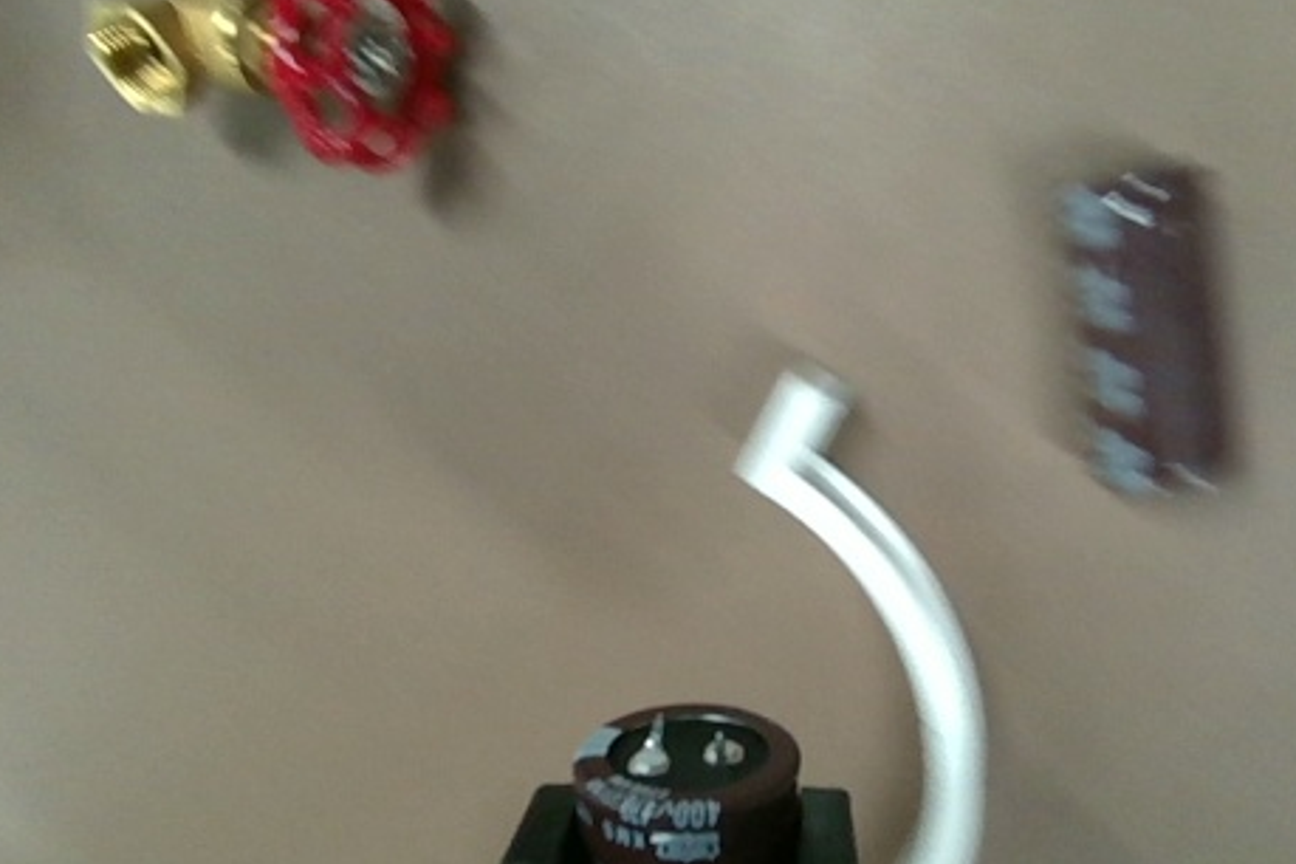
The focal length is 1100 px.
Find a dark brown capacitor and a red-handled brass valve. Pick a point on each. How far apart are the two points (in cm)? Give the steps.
Dark brown capacitor: at (1139, 224), depth ~ 21.0 cm
Red-handled brass valve: at (348, 40), depth ~ 22.6 cm
Offset across the image ~ 16.4 cm
Depth offset = 22.6 - 21.0 = 1.6 cm
Straight-line distance = sqrt(offset across the image**2 + depth offset**2) = sqrt(16.4**2 + 1.6**2) = 16.5 cm
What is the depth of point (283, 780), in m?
0.31
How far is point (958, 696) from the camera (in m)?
0.24
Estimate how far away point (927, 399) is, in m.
0.25
